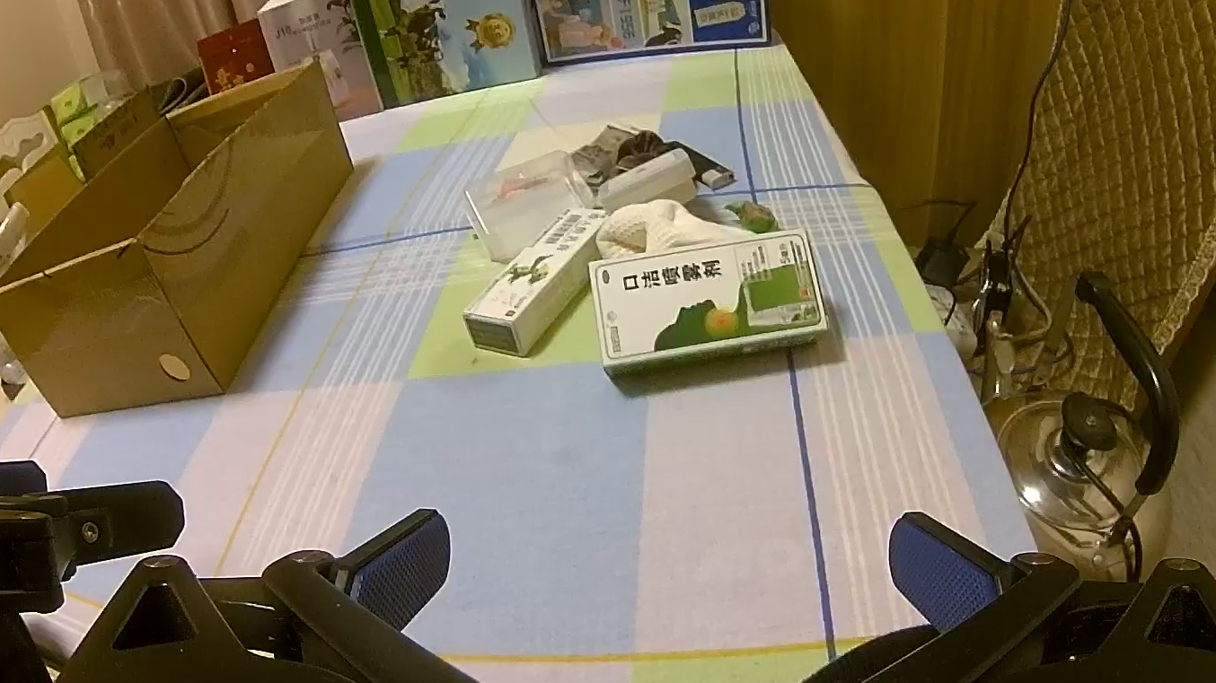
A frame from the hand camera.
* **the flat green box seen at (710, 302) width across (cm):** 5.7
* **the flat green box seen at (710, 302) major axis length (cm):** 11.5
* **viewer distance to the white cloth (cm):** 39.2
* **distance from camera to the flat green box seen at (710, 302) (cm):** 33.9
* **the slim box seen at (538, 293) depth from viewpoint (cm):** 38.5
